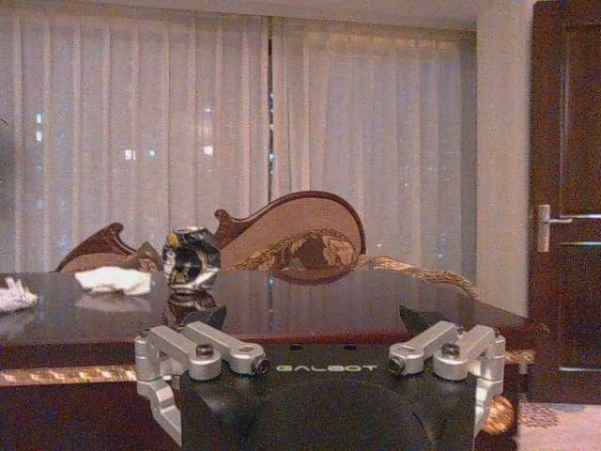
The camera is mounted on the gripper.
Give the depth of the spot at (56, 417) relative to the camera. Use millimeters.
347

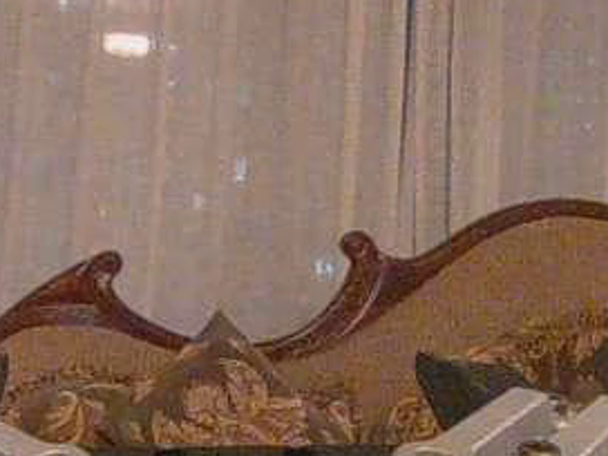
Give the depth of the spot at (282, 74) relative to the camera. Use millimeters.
2604

